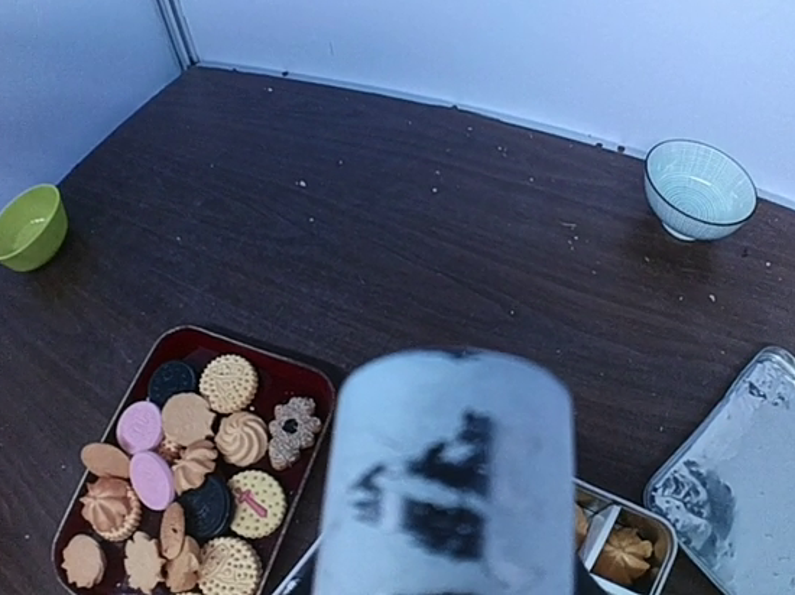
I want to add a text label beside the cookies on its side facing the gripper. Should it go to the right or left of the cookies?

right

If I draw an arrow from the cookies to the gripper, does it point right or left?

right

